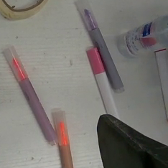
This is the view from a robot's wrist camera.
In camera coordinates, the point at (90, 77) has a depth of 34.2 cm.
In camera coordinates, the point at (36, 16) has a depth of 32.2 cm.
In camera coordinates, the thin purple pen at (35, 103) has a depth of 30.8 cm.
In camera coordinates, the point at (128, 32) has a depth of 34.2 cm.
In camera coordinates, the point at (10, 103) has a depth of 30.6 cm.
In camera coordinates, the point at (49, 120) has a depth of 32.2 cm.
